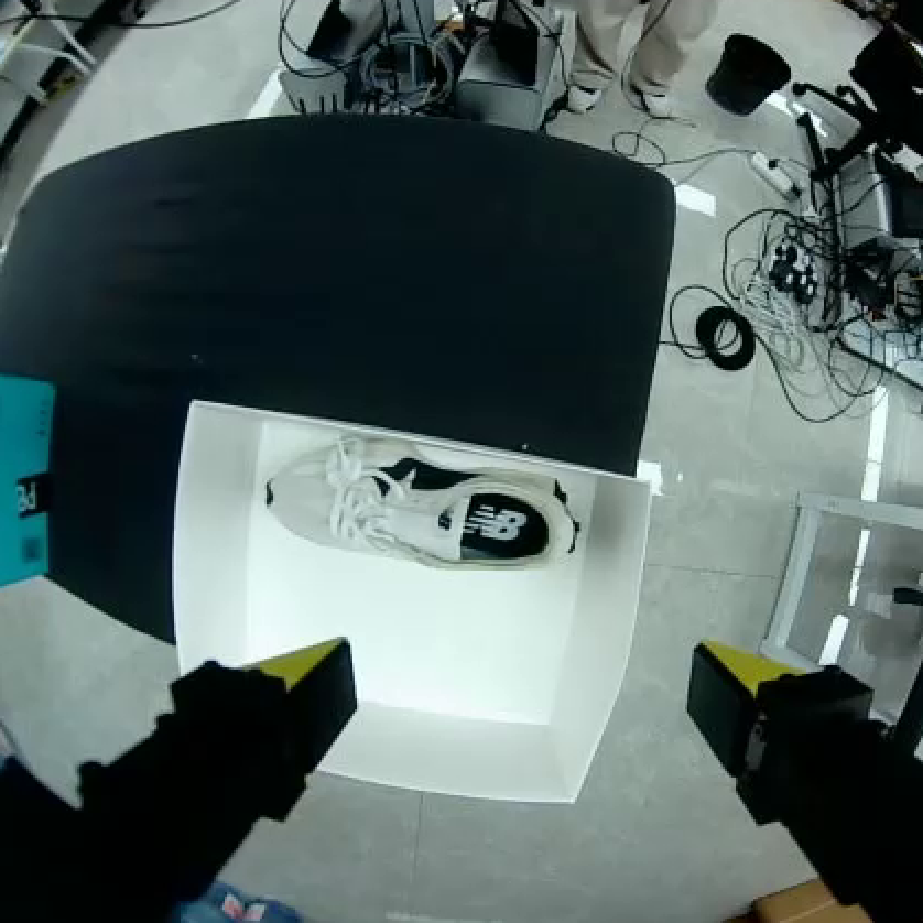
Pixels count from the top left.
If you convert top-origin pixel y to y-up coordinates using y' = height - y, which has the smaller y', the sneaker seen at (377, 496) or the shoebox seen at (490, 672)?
the shoebox
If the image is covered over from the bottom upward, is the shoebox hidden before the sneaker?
yes
